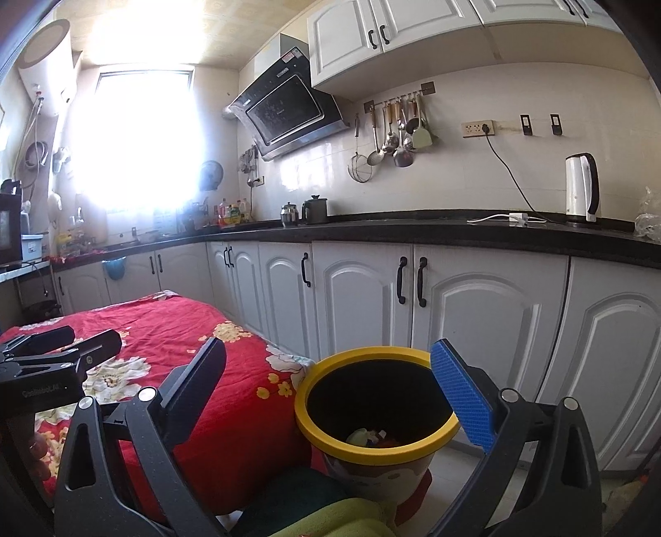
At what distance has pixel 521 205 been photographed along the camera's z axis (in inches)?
30.44

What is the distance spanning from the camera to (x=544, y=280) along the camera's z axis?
381 millimetres

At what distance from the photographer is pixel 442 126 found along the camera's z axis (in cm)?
94.0

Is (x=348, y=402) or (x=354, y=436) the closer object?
(x=354, y=436)

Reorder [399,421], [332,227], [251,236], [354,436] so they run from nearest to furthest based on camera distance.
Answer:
[354,436]
[399,421]
[332,227]
[251,236]

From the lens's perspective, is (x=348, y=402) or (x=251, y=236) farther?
(x=251, y=236)

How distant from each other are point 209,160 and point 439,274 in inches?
94.23

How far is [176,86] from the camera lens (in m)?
1.765

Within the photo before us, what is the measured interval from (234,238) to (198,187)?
123.7 cm

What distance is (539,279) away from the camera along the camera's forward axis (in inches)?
15.34

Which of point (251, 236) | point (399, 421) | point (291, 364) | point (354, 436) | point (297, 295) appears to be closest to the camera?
point (291, 364)

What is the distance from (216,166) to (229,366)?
2.355 m

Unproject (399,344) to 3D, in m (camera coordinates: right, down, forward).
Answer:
(0.203, 0.211, 0.690)

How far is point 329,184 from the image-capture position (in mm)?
1513

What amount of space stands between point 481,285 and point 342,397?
384mm

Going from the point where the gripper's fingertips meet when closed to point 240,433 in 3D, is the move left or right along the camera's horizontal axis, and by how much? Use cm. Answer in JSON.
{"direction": "left", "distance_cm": 10.5}

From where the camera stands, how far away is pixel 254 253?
121.8 centimetres

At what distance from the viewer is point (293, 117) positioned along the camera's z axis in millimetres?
1407

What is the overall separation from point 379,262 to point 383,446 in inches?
18.69

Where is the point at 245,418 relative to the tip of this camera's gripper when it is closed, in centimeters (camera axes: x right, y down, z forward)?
(-10.2, 14.1, 12.8)

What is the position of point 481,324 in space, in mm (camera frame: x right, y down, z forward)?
(354, 123, 505)

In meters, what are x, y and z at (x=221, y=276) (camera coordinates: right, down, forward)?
(-0.733, 0.032, 1.623)

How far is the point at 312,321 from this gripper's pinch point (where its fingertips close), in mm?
855

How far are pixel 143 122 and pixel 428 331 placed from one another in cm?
277.5

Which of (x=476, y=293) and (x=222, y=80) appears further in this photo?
(x=222, y=80)

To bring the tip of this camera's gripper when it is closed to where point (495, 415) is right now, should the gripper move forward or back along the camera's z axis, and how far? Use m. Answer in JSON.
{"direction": "back", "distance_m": 0.071}

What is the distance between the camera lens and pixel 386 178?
4.034 ft
